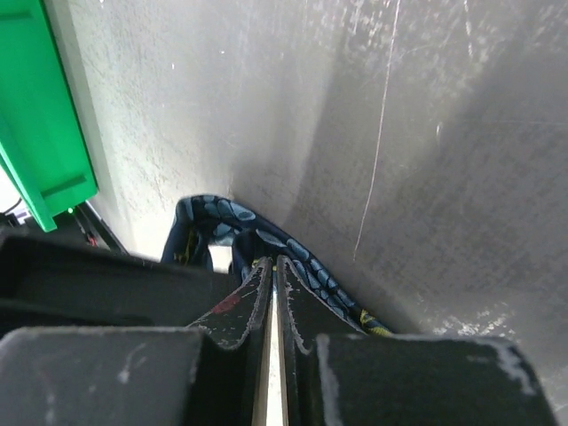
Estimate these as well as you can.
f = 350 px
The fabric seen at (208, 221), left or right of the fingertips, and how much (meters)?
0.031 meters to the left
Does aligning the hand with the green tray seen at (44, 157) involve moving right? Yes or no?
No
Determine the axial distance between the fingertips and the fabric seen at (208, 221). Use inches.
0.8 inches
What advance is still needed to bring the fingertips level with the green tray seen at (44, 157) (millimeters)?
148 millimeters
